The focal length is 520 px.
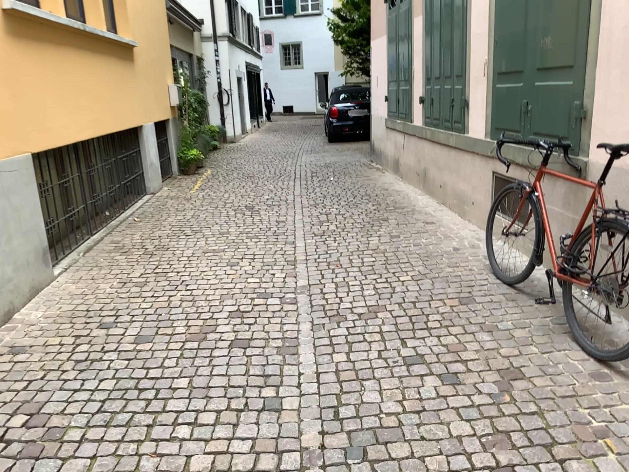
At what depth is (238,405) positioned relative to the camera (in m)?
2.52

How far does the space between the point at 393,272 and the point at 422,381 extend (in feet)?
5.23

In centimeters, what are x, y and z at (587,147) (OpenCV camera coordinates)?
(175, -56, 329)

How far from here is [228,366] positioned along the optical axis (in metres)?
2.89

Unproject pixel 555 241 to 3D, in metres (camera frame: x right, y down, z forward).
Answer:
(1.63, 0.03, 3.46)

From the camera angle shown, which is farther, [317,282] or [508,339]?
[317,282]

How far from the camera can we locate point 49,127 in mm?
4258

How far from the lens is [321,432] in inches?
91.3

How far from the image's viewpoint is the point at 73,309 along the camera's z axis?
12.0 ft

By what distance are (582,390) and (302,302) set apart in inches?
73.1

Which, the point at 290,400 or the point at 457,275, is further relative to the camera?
the point at 457,275

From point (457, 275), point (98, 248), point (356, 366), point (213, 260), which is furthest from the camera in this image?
point (98, 248)

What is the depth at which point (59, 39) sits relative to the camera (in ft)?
14.5

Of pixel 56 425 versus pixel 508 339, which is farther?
pixel 508 339

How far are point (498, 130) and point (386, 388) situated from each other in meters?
2.78

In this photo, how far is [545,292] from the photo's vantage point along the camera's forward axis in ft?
12.0

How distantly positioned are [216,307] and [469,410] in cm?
192

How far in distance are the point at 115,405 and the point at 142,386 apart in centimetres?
19

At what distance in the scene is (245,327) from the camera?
11.1ft

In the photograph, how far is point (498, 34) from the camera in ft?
14.3

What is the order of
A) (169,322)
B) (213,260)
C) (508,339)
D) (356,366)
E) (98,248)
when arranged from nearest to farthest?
1. (356,366)
2. (508,339)
3. (169,322)
4. (213,260)
5. (98,248)

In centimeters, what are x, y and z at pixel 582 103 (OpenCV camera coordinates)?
(172, -84, 329)

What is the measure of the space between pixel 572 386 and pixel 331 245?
272 cm
